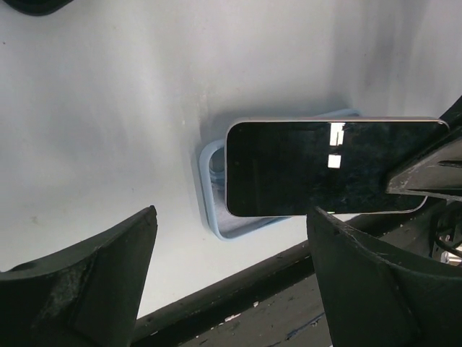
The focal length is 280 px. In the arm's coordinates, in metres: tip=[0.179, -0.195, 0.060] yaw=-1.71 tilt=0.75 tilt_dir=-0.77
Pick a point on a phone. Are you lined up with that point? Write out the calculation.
Phone: pixel (286, 168)
Spot straight below the gripper: (193, 179)
Gap right in the image ≈ 0.050 m
Gap up in the image ≈ 0.010 m
Image right, in the arm's axes = (cos(yaw), sin(yaw)) = (cos(-1.71), sin(-1.71)) = (-0.139, -0.990)
Image up, in the arm's axes = (-sin(yaw), cos(yaw)) = (0.990, -0.139)
Move = gap right × image right + gap up × image up = 0.050 × (-0.139, -0.990) + 0.010 × (0.990, -0.139) = (0.003, -0.051) m
Goal = tip + move = (0.179, -0.195) + (0.003, -0.051) = (0.182, -0.246) m
Distance to move = √(0.003² + (-0.051)²) = 0.051 m
Lined up (within 0.02 m)? 0.051 ≥ 0.02, so no
